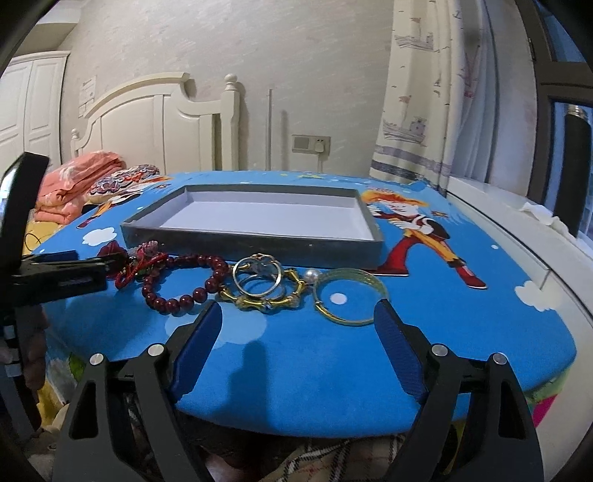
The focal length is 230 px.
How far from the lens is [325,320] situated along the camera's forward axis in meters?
0.156

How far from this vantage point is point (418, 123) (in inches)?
23.81

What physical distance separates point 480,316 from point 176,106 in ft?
4.404

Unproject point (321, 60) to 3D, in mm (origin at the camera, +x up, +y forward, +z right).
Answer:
(841, 793, 106)

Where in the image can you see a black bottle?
[576,167]

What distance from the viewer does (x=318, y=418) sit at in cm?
9.4

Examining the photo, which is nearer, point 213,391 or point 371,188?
point 213,391

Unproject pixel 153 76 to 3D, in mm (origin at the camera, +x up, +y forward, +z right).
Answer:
(902, 786, -773)

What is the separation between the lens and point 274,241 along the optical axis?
0.200 metres

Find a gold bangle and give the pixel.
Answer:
[350, 297]

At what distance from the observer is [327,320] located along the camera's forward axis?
157 mm

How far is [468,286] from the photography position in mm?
186

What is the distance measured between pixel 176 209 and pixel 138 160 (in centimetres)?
115.6

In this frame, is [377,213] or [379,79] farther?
[379,79]

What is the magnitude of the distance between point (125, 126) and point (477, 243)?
1.663 meters

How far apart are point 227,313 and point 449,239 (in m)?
0.304

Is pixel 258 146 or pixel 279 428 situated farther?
pixel 258 146

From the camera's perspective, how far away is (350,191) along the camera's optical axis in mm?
343

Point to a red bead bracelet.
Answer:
(182, 282)

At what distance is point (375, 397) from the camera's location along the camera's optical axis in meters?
0.102
